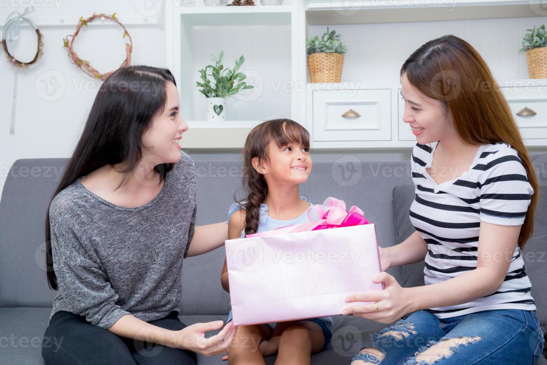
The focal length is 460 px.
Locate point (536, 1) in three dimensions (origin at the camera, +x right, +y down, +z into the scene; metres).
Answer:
(1.12, -0.77, 1.96)

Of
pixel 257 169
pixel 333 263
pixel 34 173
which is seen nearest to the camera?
pixel 333 263

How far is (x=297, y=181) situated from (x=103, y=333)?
65 centimetres

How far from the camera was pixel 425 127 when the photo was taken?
114 centimetres

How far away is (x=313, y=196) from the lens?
1.73 meters

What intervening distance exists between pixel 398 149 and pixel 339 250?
138 cm

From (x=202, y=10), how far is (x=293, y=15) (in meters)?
0.41

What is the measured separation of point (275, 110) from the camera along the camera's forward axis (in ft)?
7.84

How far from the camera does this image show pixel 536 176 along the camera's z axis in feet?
3.70

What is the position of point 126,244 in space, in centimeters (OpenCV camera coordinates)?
(-38, 16, 120)

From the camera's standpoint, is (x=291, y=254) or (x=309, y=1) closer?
(x=291, y=254)

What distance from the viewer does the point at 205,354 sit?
1066 mm

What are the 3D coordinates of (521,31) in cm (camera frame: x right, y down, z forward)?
(121, -73, 223)

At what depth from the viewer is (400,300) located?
0.97m

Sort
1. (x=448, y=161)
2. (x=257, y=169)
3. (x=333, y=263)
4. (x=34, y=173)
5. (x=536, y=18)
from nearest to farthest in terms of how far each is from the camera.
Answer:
(x=333, y=263), (x=448, y=161), (x=257, y=169), (x=34, y=173), (x=536, y=18)

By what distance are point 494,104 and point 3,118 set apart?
245 cm

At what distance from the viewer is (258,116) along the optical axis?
239 centimetres

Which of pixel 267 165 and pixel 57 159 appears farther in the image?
pixel 57 159

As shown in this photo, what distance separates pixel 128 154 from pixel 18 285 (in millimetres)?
845

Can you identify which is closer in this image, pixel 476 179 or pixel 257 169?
pixel 476 179

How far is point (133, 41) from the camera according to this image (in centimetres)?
242

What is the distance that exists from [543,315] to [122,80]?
1.38m

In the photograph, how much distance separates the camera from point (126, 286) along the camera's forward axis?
3.97 ft
